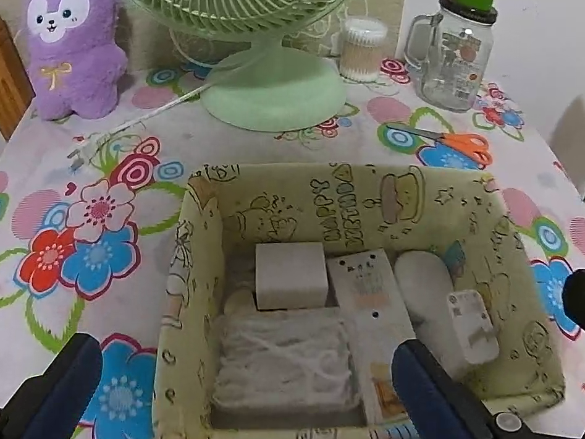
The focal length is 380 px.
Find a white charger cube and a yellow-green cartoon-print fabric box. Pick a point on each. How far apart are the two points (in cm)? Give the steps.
White charger cube: pixel (293, 281), depth ≈ 23.5 cm
Yellow-green cartoon-print fabric box: pixel (450, 214), depth ≈ 23.4 cm
Difference across the image ≈ 11.9 cm
Depth difference = 23.5 - 23.4 = 0.1 cm
Total distance = √(difference across the image² + depth difference²) = √(11.9² + 0.1²) = 11.9 cm
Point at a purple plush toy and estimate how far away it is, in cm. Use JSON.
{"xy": [76, 57], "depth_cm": 37.4}
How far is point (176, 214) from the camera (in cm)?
33.0
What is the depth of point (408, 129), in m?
0.386
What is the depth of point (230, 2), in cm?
25.2
